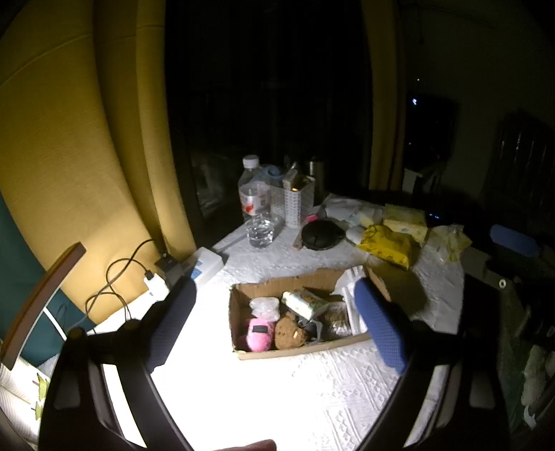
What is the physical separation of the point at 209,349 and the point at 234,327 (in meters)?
0.072

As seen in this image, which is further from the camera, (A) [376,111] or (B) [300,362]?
(A) [376,111]

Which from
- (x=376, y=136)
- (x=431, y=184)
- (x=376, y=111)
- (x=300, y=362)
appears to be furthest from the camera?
(x=431, y=184)

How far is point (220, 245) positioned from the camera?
54.6cm

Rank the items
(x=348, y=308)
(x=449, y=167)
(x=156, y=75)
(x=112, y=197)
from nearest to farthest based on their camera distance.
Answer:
(x=156, y=75) → (x=112, y=197) → (x=348, y=308) → (x=449, y=167)

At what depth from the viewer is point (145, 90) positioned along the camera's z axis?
21.3 cm

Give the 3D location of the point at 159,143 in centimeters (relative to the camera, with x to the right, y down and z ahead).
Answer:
(-17.4, -12.1, 27.7)

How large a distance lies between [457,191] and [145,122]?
2.389 meters

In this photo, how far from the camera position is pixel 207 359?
0.310 metres

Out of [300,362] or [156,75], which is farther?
[300,362]

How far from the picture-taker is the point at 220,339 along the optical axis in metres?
0.343

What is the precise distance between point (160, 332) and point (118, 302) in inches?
16.06

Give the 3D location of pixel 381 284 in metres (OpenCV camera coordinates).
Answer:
(0.185, 0.106, 0.353)

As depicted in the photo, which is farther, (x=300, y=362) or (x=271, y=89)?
(x=271, y=89)

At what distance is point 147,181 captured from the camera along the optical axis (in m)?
0.306

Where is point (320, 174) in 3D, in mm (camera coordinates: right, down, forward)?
(128, -149, 631)

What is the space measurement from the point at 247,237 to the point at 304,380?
14.83 inches

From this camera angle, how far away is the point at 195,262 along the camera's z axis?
0.466 m

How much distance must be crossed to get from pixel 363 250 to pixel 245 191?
29.8 cm

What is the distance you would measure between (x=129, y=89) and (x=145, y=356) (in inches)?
12.53

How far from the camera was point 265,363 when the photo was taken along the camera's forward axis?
30.9 cm

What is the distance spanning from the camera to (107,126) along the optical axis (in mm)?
206

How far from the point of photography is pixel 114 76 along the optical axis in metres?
0.182
